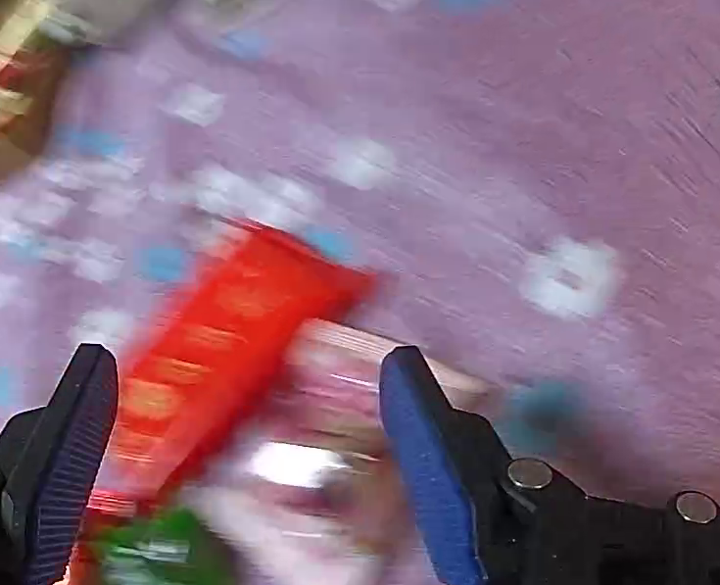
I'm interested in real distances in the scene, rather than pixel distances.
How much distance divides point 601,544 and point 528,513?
12 mm

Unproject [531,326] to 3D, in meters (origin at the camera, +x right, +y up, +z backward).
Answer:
(0.048, -0.010, -0.165)

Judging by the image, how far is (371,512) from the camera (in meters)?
0.150

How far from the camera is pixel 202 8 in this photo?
1.162ft

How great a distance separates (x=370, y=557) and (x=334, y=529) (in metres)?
0.012

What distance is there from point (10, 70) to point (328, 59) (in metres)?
0.345

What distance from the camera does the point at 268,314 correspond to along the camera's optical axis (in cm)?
19.2

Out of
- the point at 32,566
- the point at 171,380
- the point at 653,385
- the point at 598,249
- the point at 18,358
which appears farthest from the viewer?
the point at 18,358

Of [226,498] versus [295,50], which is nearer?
[226,498]

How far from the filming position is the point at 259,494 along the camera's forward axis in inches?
6.46

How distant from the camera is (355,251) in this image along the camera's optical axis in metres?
0.205

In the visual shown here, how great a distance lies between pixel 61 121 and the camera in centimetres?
36.1

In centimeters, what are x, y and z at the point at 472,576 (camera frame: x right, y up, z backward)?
(1.6, -3.8, -7.3)

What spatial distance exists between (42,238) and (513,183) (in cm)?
24.9

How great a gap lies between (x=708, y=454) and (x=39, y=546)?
0.140m

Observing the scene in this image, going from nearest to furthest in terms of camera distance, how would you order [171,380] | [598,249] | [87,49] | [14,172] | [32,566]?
[32,566], [598,249], [171,380], [14,172], [87,49]

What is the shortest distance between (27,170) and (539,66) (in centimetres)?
32.7

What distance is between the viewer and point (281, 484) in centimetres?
16.0

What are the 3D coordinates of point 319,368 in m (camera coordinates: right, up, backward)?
(-0.011, -0.022, -0.170)

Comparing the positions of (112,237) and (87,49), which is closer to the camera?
(112,237)

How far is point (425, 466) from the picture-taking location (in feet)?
0.305

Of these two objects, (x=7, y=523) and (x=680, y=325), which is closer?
(x=7, y=523)

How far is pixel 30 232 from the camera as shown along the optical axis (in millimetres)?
311
